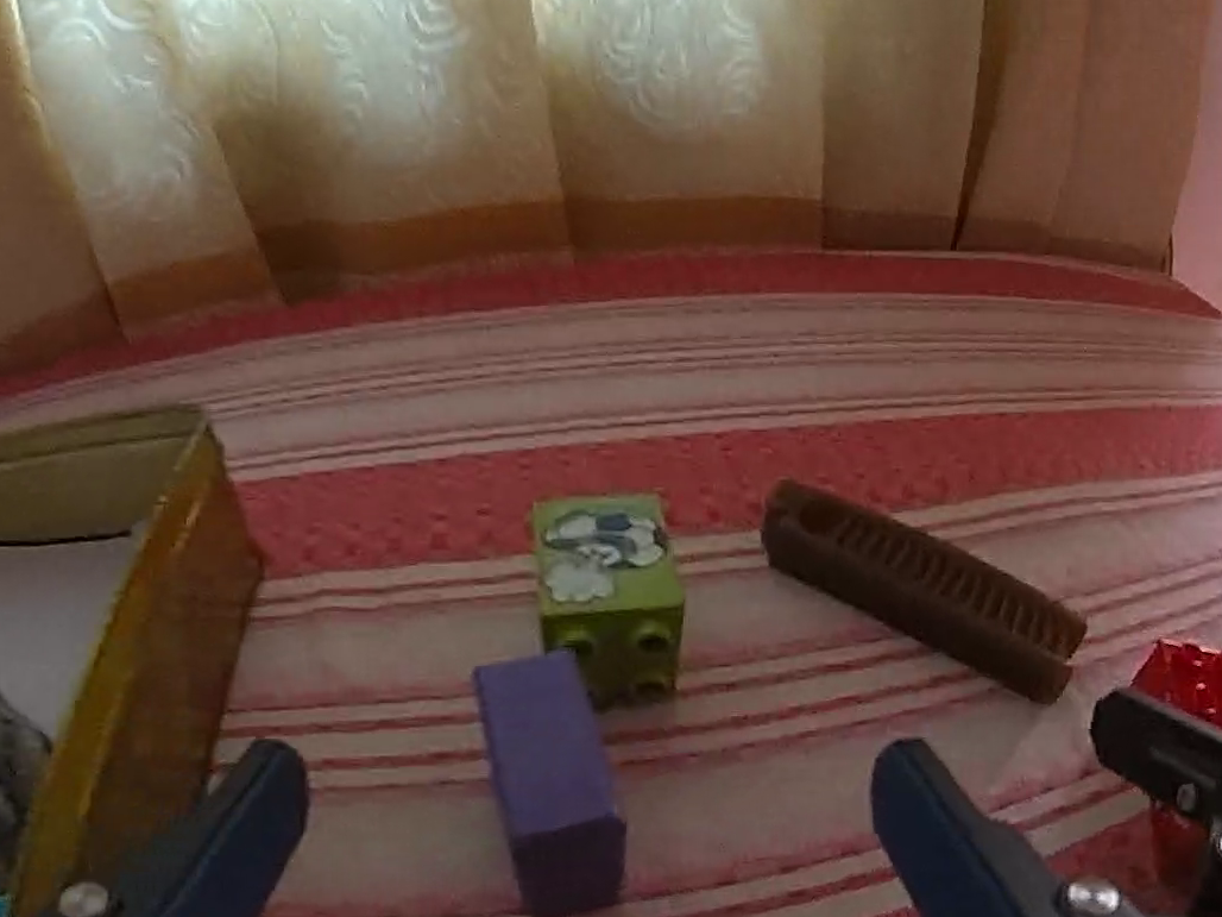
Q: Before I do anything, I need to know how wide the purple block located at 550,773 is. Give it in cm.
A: 1.9 cm.
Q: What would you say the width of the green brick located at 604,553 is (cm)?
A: 3.1 cm.
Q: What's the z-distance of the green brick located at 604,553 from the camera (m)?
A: 0.163 m.
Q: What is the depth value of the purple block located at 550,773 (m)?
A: 0.114 m.
